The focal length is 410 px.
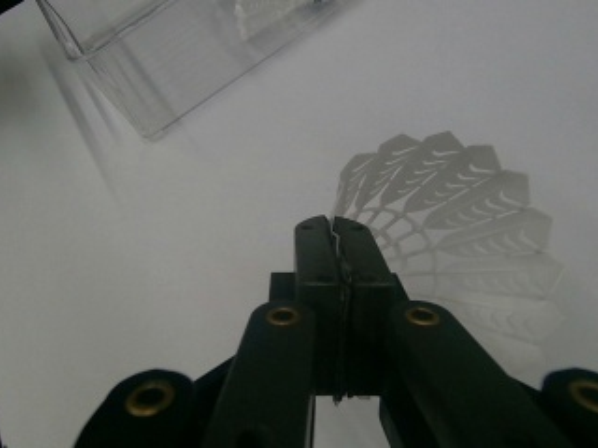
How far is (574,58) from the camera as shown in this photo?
0.243 metres

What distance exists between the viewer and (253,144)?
267mm

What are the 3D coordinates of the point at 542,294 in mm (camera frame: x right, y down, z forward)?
(115, 33, 191)

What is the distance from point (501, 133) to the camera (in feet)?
0.761

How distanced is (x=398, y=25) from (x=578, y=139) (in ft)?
0.458

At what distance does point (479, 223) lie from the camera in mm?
211

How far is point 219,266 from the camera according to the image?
0.235 metres

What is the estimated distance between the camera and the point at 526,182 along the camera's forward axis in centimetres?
21.5

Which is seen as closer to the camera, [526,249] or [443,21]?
[526,249]

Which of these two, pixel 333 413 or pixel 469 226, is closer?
pixel 333 413

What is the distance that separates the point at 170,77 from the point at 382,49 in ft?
0.526

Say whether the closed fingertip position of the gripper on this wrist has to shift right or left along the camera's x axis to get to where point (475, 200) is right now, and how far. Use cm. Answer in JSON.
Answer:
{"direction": "right", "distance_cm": 8.6}

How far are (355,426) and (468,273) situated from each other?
91 mm

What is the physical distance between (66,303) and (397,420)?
241 mm

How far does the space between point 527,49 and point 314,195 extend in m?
0.162

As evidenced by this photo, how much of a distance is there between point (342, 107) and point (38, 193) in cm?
22.7

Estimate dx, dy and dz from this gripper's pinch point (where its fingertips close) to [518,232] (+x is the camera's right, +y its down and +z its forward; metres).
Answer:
(0.103, -0.002, 0.092)

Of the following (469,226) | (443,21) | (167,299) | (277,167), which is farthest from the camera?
(443,21)

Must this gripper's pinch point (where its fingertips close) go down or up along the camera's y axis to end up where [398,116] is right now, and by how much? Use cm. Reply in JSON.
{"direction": "up", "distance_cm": 7.3}

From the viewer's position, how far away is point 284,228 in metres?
0.236

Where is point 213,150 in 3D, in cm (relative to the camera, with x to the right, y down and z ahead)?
(-5.7, -5.0, 27.2)

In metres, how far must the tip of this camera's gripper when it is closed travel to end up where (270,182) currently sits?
0.146

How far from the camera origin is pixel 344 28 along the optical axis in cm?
29.4

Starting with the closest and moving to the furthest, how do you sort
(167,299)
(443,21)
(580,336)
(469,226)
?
(580,336)
(469,226)
(167,299)
(443,21)

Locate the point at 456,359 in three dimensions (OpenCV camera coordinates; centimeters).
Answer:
(2.4, 2.0, 6.1)

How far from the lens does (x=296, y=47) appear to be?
0.297 m

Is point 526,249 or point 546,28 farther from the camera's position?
point 546,28
